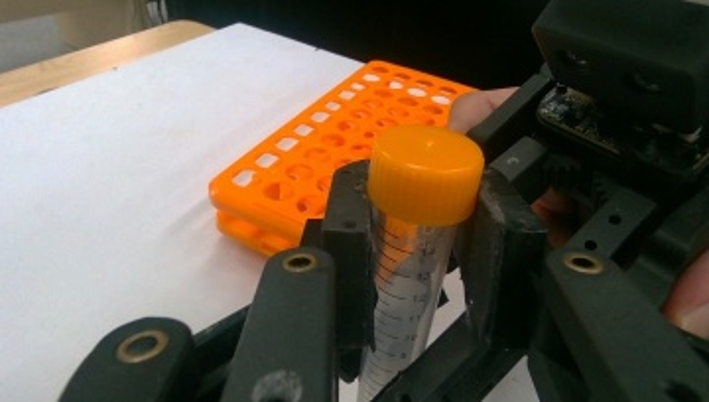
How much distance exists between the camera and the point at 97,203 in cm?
29.5

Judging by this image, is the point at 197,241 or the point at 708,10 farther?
the point at 197,241

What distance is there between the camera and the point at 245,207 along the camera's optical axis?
241 millimetres

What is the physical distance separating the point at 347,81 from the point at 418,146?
29.7 centimetres

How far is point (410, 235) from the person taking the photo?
90 mm

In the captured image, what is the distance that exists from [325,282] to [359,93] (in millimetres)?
305

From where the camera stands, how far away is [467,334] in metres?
0.09

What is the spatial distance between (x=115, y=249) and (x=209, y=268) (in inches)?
2.38

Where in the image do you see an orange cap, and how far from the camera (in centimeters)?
(426, 172), 8.2 centimeters

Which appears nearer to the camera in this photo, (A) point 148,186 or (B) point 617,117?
(B) point 617,117

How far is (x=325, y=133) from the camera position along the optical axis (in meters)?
0.30

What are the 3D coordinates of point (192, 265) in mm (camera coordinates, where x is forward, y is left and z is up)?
(264, 99, -39)

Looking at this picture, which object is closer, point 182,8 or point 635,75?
point 635,75

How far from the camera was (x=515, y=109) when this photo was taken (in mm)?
145

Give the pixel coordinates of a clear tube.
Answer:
(400, 300)

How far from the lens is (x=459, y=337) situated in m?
0.09

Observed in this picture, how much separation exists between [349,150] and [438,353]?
21.0 centimetres

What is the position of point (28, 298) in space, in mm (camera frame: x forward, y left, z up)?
(236, 175, -52)

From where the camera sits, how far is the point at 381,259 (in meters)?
0.10
